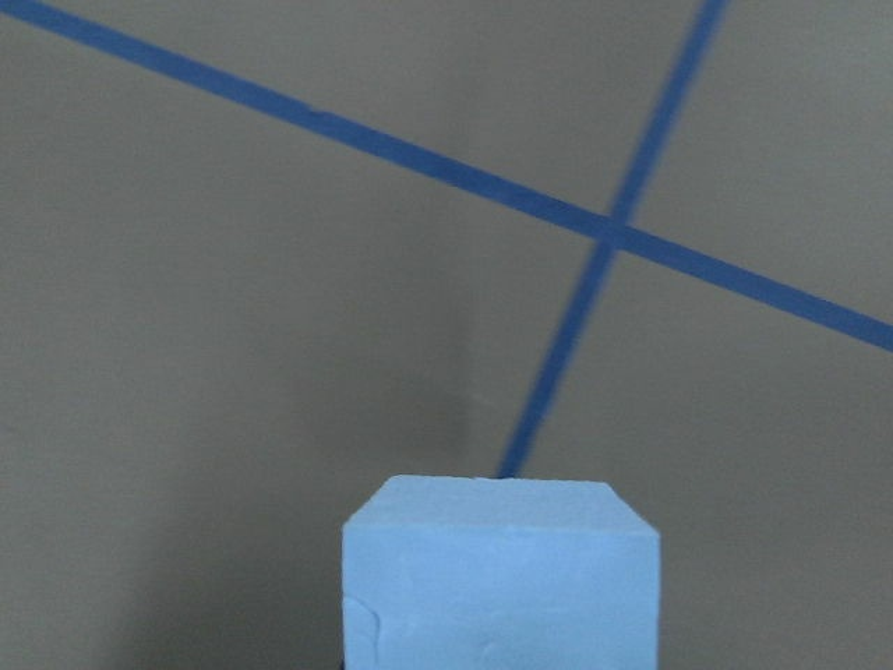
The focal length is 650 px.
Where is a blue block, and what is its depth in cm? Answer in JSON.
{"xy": [472, 572], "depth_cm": 13.2}
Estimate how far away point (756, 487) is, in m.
0.262
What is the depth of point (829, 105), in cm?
26.4
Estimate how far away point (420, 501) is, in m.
0.151
